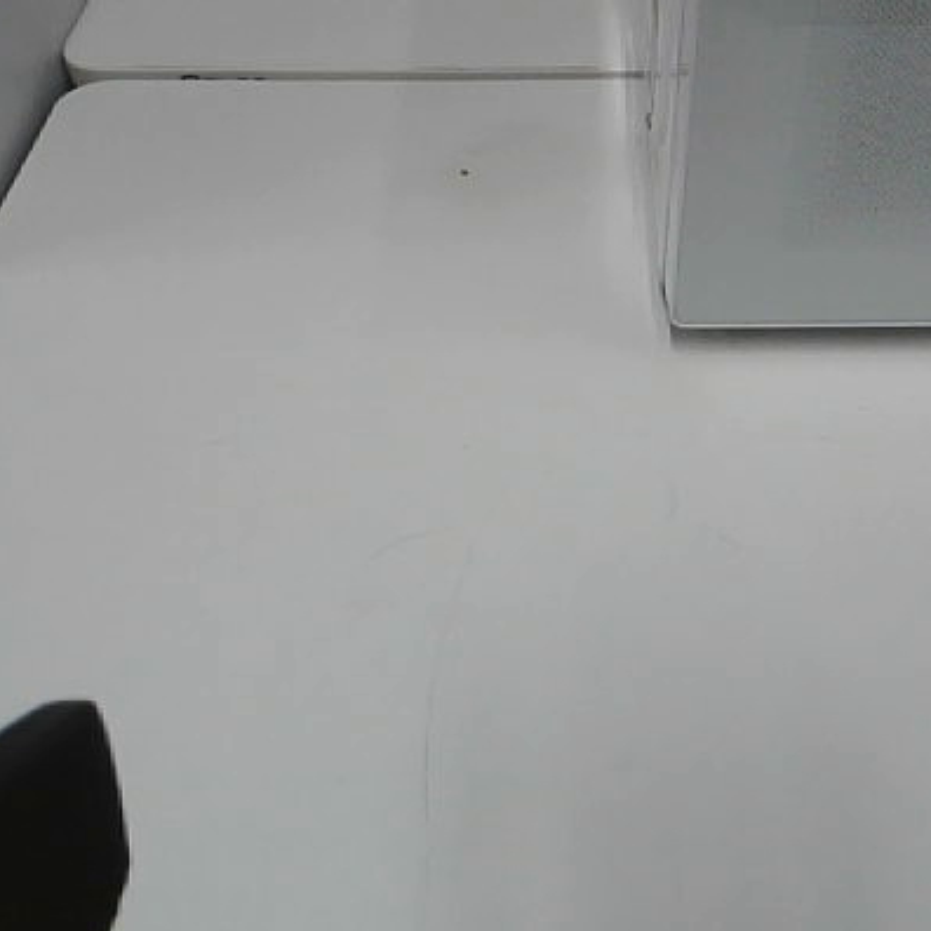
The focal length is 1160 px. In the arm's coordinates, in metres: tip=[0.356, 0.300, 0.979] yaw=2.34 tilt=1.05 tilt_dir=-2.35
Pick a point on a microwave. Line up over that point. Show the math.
Microwave: pixel (871, 163)
Going straight down, the gripper lands: below the image
Offset right in the image ≈ 0.116 m
Offset up in the image ≈ 0.350 m
Image right, in the arm's axes = (cos(yaw), sin(yaw)) = (cos(2.34), sin(2.34)) = (-0.696, 0.718)
Image up, in the arm's axes = (-sin(yaw), cos(yaw)) = (-0.718, -0.696)
Move = offset right · image right + offset up · image up = 0.116 · (-0.696, 0.718) + 0.350 · (-0.718, -0.696) = (-0.332, -0.160) m
Target = tip + move = (0.356, 0.300) + (-0.332, -0.160) = (0.024, 0.140) m
Length of the move = √((-0.332)² + (-0.160)²) = 0.369 m
Lined up before the move (within 0.02 m)? 0.369 ≥ 0.02, so no
